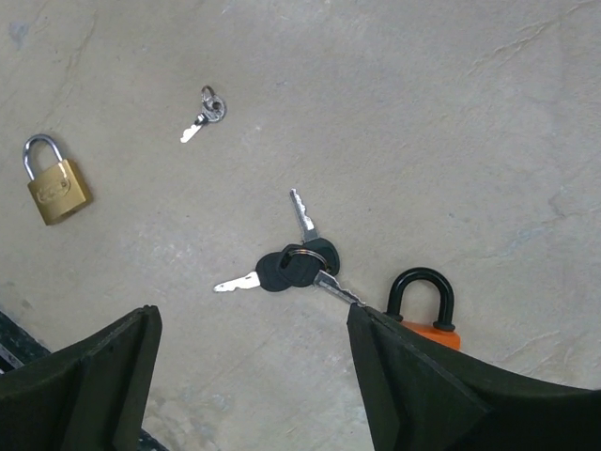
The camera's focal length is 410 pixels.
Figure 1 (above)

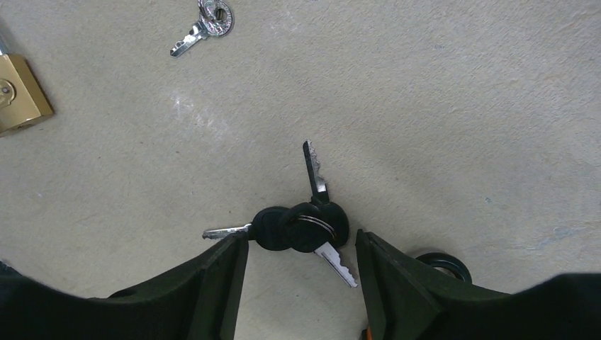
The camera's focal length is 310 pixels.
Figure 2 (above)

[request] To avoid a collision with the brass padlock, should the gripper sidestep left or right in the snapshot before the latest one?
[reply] right
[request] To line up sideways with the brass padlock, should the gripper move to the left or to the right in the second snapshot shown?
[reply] left
